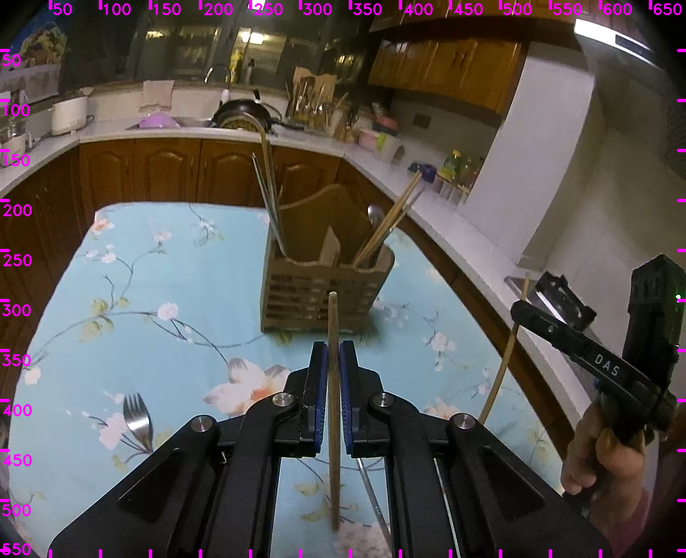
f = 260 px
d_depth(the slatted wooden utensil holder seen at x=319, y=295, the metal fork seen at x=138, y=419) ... 13 cm.
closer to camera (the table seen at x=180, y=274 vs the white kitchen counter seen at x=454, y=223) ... The table.
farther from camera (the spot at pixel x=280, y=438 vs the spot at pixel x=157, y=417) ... The spot at pixel x=157, y=417.
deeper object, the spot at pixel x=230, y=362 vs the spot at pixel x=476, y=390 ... The spot at pixel x=476, y=390.
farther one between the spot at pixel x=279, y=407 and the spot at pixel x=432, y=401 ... The spot at pixel x=432, y=401.
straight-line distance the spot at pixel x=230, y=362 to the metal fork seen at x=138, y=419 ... 13 cm.
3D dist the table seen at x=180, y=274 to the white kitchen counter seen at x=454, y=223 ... 83 cm.
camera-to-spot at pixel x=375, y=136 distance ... 144 cm.
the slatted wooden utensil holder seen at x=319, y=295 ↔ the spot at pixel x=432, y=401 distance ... 21 cm.
